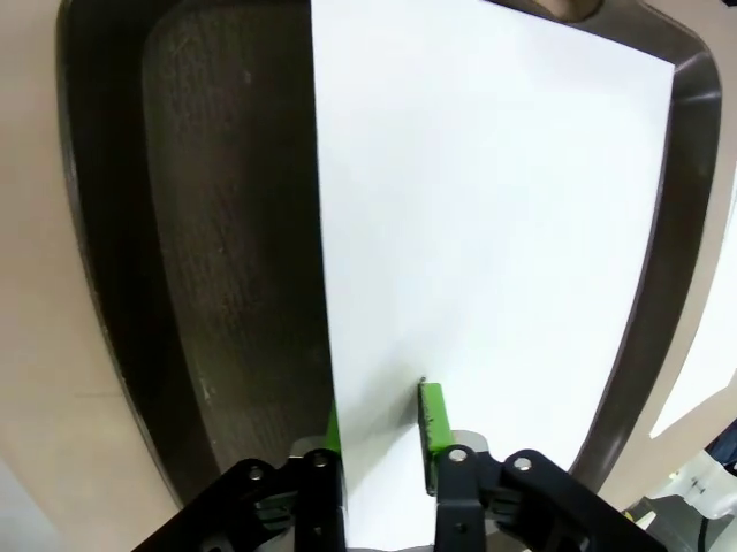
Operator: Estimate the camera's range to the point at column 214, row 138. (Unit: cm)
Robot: 11.8 centimeters.
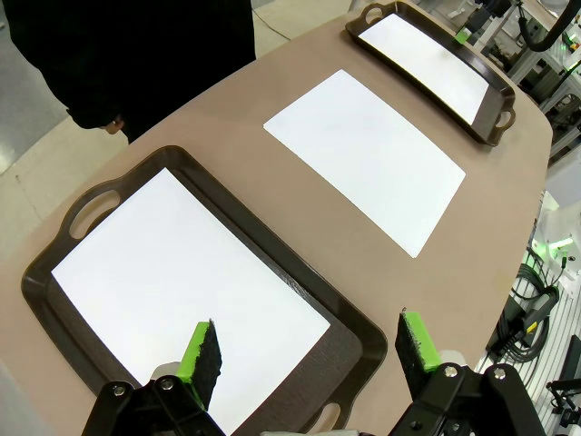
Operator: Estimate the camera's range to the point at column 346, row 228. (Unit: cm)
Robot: 44.3 centimeters.
